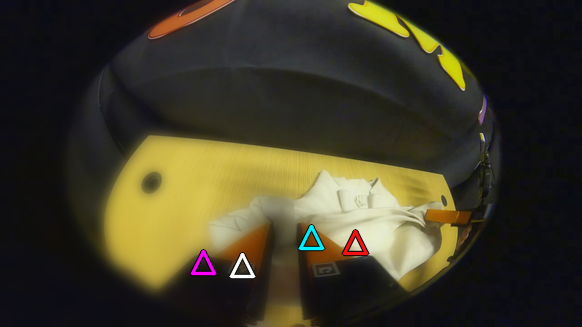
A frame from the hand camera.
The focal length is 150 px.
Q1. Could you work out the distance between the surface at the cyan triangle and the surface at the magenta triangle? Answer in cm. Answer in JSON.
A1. {"value_cm": 8.3}

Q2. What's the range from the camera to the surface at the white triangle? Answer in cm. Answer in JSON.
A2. {"value_cm": 5.5}

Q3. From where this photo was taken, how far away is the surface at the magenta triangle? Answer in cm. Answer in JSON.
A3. {"value_cm": 5.0}

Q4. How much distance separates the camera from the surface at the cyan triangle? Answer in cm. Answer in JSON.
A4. {"value_cm": 10.3}

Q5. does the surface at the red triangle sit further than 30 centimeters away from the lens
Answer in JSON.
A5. {"value": false}

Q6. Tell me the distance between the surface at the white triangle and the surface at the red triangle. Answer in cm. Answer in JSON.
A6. {"value_cm": 14.6}

